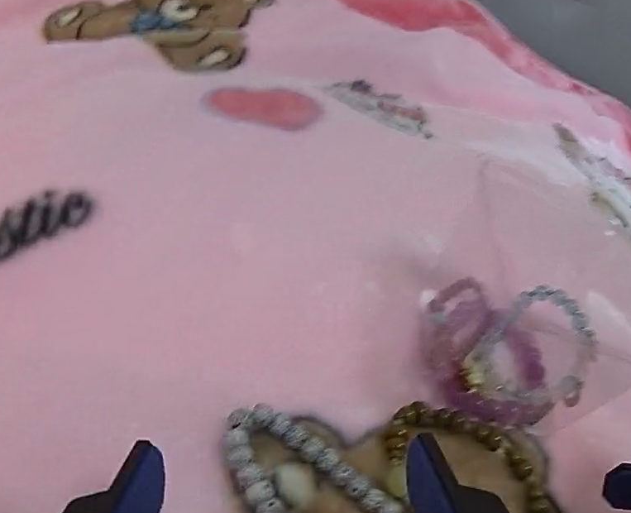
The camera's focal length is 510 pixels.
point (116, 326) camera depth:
7in
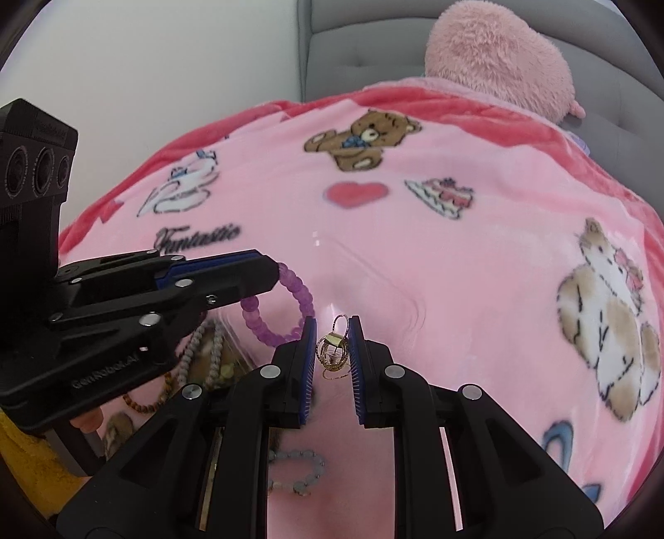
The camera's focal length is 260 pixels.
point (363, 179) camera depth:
14in
